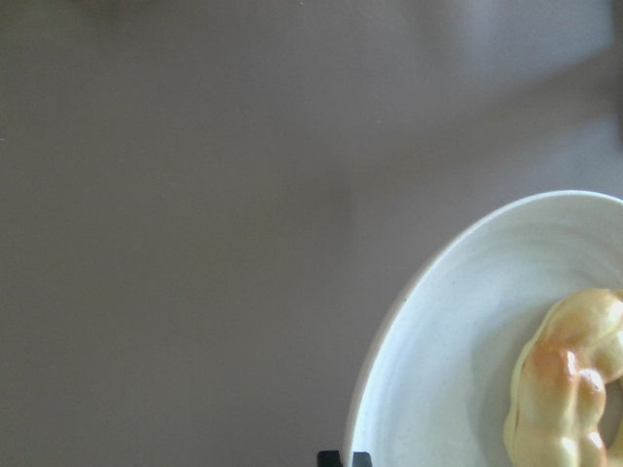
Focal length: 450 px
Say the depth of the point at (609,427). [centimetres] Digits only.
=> 19.9
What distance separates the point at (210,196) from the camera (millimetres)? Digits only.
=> 317
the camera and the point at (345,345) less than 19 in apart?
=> yes
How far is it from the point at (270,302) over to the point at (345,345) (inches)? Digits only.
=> 2.6
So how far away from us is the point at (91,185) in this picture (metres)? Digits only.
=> 0.289
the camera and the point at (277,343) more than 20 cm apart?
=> yes
